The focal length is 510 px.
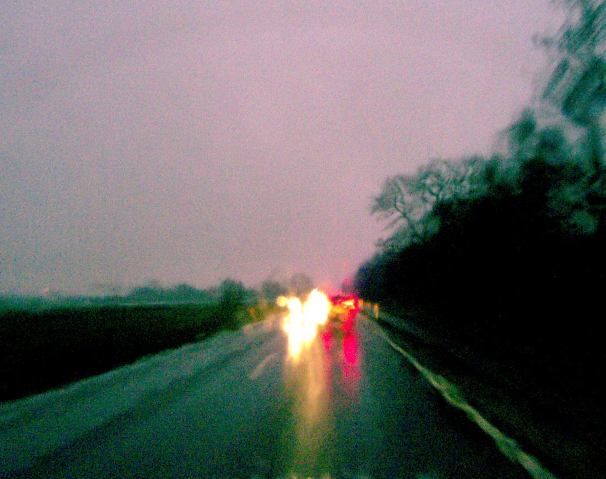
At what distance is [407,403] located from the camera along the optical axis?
22.7ft

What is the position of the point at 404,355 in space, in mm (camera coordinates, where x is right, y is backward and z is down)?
(2574, -12613, 2891)

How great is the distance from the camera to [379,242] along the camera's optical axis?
134 ft

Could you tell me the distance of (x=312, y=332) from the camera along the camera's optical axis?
23.7 metres

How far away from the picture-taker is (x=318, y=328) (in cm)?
2355

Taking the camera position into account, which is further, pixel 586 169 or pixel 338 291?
pixel 338 291

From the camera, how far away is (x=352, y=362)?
916 inches

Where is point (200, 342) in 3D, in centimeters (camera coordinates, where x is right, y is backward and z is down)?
(-369, -1854, 369)

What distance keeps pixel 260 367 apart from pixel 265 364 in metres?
0.68

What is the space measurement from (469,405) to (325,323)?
1716 cm

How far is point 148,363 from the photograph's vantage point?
43.0 ft

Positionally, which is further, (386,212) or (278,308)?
(278,308)

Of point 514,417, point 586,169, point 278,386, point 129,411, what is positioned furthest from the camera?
point 586,169

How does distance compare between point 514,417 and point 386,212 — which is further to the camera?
point 386,212

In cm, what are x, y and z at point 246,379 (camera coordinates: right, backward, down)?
(-102, -914, 251)

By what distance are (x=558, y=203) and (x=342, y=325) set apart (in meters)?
10.6

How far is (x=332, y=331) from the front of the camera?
23.7m

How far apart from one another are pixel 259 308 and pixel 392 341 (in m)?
21.8

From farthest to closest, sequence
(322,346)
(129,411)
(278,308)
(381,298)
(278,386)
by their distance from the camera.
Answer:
(278,308) > (381,298) > (322,346) > (278,386) > (129,411)

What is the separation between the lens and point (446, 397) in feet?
24.6

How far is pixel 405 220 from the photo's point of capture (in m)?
40.4

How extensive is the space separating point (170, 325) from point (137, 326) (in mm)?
2869

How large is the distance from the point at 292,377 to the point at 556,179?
1212cm
